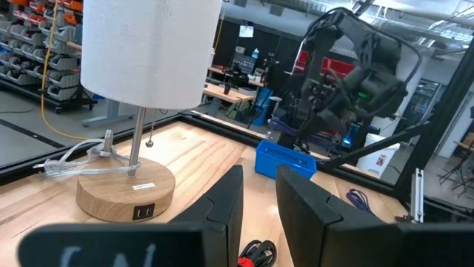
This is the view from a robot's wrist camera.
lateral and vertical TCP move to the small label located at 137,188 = 161 millimetres left and 138 millimetres down
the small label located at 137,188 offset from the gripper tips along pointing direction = 208 millimetres
